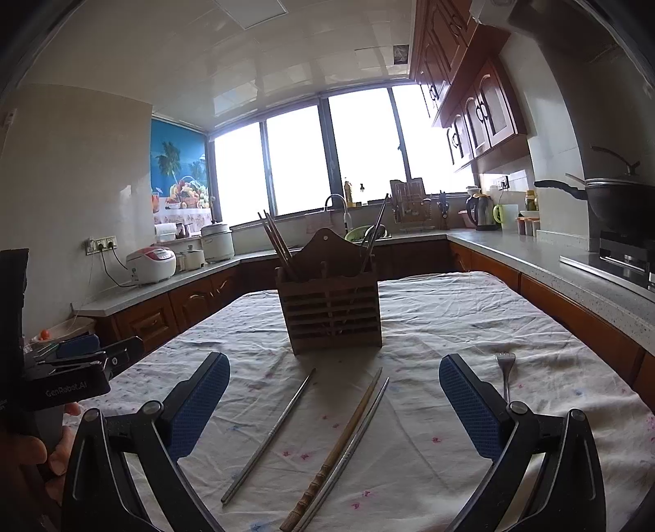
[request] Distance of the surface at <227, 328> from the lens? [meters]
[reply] 0.539 meters.
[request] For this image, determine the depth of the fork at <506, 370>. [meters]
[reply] 0.232 meters.
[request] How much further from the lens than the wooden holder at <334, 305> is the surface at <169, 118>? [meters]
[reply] 1.313 meters.
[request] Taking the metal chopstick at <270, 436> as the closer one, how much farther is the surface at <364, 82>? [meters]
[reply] 1.663 meters.
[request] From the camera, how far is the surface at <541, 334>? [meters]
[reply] 0.280 meters.
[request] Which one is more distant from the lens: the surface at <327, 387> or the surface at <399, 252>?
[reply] The surface at <399, 252>.
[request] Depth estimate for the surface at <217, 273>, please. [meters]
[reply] 1.528 meters.
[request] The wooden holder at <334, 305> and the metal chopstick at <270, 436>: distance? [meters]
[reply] 0.208 meters.
